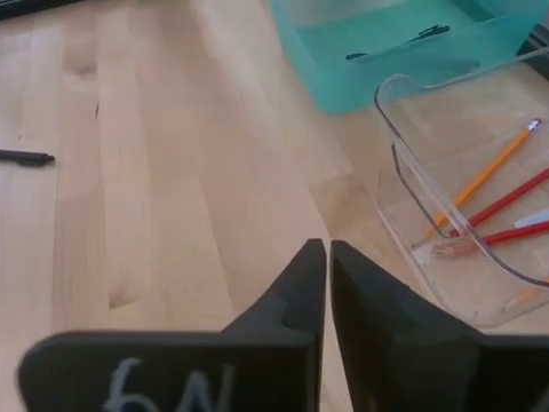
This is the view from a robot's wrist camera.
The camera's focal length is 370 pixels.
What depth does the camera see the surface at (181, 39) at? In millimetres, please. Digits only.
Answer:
495
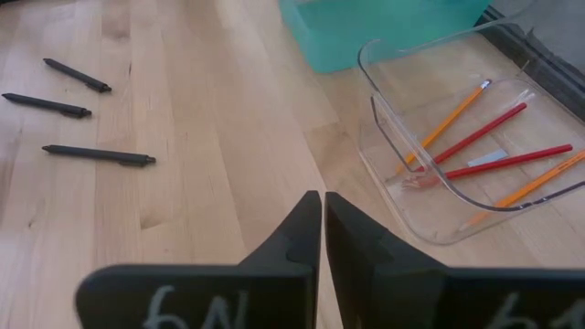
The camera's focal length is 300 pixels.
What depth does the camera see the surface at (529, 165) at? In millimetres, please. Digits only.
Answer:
292
